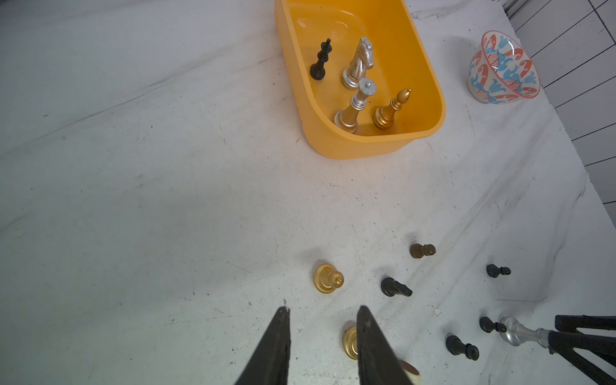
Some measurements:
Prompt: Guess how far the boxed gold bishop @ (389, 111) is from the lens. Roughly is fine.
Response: 27 cm

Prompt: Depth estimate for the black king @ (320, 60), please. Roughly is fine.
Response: 25 cm

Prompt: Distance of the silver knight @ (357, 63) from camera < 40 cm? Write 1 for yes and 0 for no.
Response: 1

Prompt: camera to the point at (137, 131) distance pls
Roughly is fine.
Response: 19 cm

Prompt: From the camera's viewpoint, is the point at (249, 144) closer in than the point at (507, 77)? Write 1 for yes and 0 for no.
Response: 1

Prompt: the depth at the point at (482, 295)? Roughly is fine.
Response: 27 cm

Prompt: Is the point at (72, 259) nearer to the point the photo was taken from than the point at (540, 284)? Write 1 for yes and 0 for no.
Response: 1

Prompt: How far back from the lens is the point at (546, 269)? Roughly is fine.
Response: 31 cm

